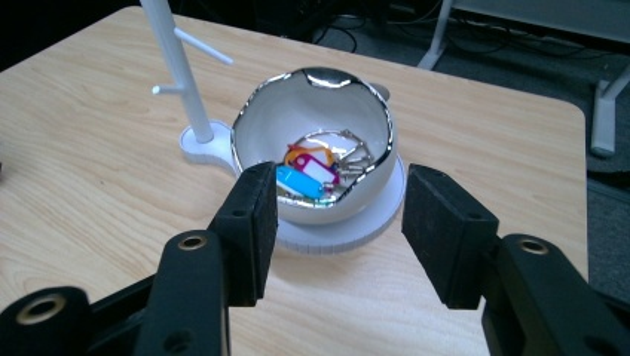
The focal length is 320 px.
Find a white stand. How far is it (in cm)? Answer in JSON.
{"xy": [609, 89], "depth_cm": 132.9}
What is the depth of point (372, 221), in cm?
29.0
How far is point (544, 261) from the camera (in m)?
0.062
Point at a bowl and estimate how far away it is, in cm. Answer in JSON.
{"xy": [314, 123], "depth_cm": 33.2}
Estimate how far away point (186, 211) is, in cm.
32.3
